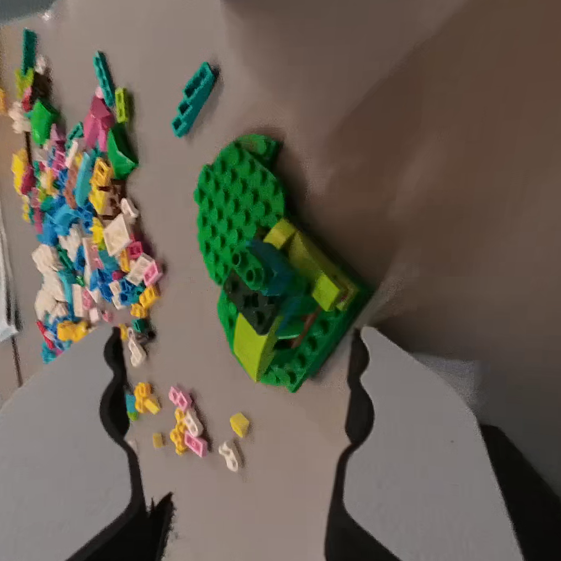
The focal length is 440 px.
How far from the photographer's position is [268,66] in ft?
0.59

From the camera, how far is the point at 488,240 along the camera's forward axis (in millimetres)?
123

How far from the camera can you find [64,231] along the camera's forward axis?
12.81 inches

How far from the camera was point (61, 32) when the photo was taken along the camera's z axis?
323 mm

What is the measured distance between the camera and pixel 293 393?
171mm

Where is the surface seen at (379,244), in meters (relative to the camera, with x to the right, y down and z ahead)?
(0.029, -0.009, 0.146)

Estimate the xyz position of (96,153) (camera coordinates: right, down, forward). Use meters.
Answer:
(-0.116, -0.075, 0.284)

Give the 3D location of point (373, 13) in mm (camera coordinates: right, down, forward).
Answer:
(25, -74, 149)

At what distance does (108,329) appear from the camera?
11.4 centimetres

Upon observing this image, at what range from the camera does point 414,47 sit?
0.457 feet

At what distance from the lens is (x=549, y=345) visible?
112mm

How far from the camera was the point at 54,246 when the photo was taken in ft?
1.12
